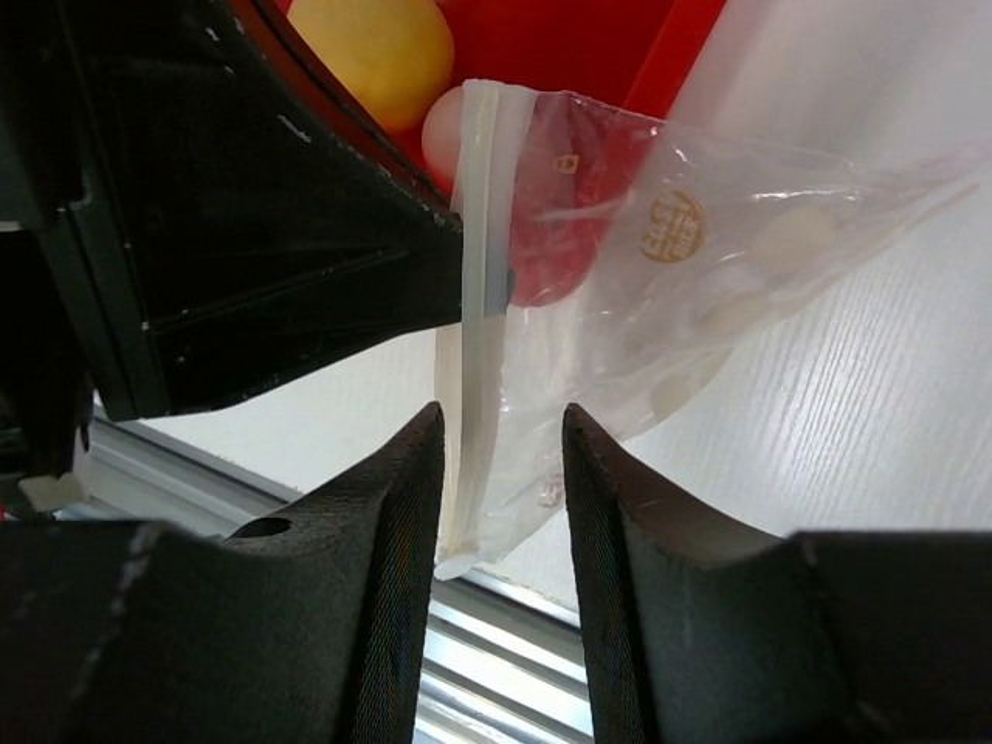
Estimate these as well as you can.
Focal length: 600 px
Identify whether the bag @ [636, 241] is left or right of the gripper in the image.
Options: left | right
right
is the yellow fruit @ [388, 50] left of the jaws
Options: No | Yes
Yes
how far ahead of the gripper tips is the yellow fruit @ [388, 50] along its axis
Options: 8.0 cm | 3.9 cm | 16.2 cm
16.2 cm
